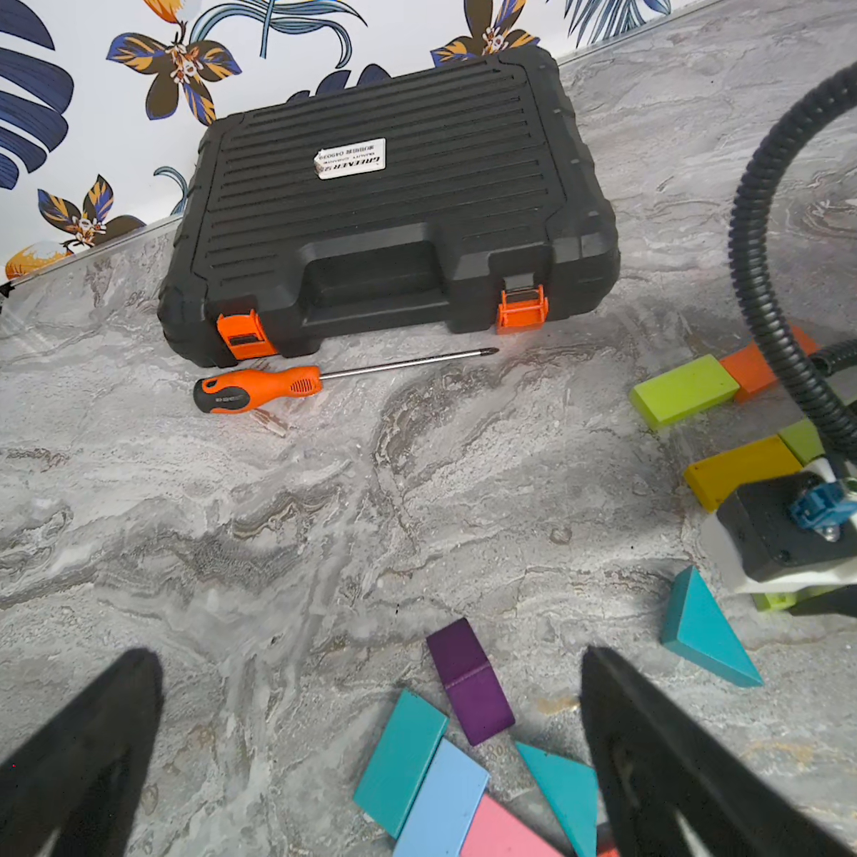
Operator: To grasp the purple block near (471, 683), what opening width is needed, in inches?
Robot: 1.1 in
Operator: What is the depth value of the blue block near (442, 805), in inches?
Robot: 10.0 in
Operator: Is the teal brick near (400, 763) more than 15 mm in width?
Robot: yes
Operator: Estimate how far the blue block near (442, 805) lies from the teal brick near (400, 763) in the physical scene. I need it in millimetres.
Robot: 28 mm
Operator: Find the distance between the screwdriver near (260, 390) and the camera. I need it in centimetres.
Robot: 40.4 cm
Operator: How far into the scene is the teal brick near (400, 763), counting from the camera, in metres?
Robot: 0.268 m
